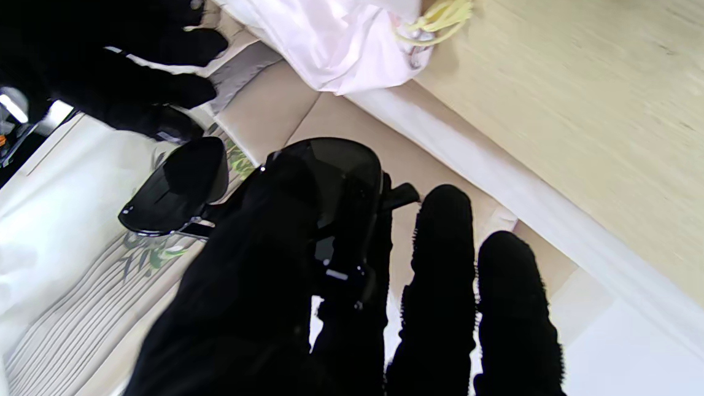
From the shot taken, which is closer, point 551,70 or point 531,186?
point 551,70

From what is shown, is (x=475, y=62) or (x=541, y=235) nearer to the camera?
(x=475, y=62)

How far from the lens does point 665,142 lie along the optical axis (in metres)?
0.25

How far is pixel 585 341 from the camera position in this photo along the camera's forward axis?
401mm

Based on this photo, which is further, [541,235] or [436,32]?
[541,235]

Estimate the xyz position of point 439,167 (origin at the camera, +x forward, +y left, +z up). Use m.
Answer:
(0.528, -0.135, 0.046)

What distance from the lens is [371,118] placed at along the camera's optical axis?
58.9 centimetres

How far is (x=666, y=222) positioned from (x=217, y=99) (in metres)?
0.75

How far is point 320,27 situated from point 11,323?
36.95 inches

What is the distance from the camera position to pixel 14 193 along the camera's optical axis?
832 millimetres

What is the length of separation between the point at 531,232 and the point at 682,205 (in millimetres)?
177

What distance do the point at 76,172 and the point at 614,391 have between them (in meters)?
1.09

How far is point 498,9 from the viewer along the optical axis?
29.3cm

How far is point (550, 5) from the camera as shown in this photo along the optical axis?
0.808ft

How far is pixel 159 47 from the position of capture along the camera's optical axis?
209 millimetres

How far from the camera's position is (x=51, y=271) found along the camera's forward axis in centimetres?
72.9

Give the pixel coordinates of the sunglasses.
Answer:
[345,175]

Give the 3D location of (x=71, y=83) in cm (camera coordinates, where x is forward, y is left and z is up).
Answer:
(18.9, 16.2, 6.6)
